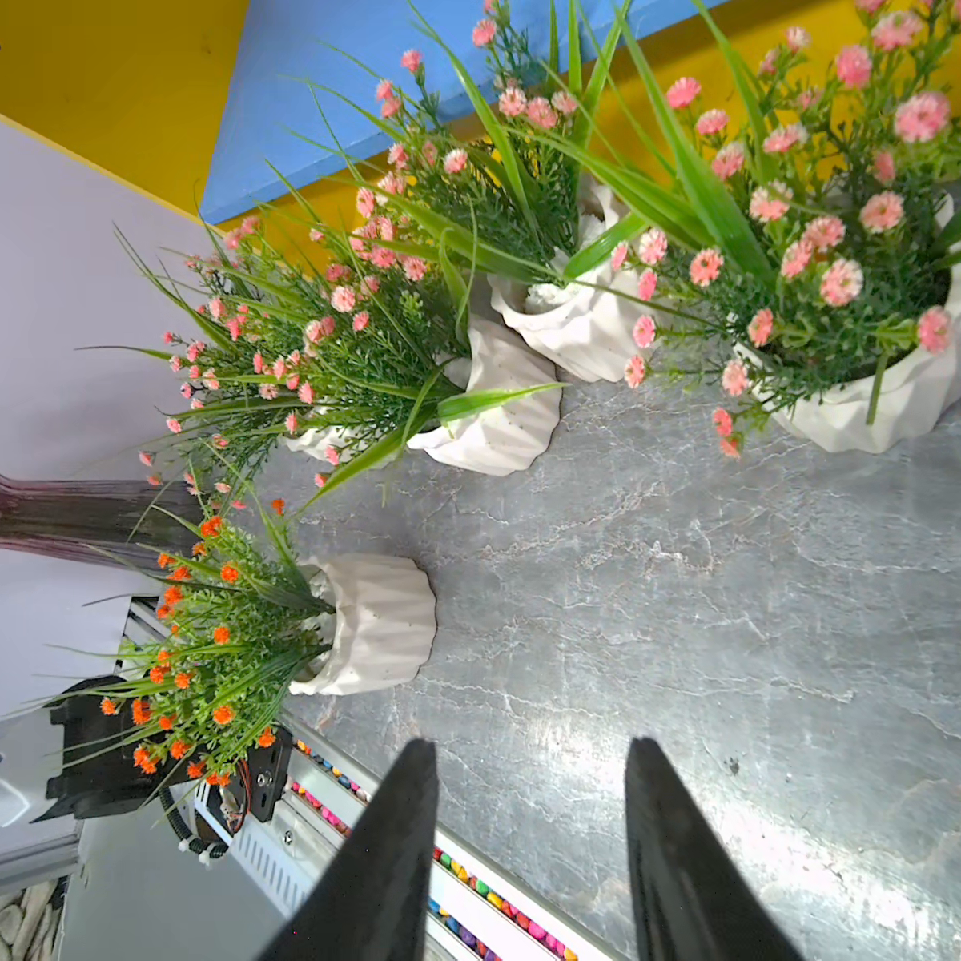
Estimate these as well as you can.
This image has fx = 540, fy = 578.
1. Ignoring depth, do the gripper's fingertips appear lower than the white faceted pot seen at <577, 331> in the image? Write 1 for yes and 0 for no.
1
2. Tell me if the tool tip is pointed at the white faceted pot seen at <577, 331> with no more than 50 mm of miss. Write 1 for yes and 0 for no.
1
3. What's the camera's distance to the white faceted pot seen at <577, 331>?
289 mm
